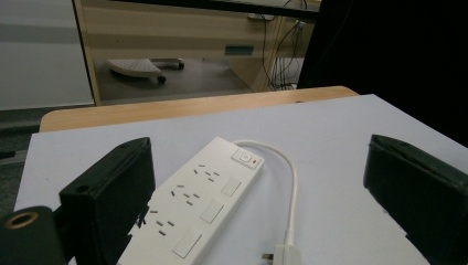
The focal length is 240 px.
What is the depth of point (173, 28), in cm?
138.8
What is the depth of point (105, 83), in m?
1.753
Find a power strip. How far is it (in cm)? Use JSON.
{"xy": [201, 201], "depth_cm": 27.4}
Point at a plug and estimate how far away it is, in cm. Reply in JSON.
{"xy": [284, 254], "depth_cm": 22.6}
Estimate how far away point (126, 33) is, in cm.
129.4
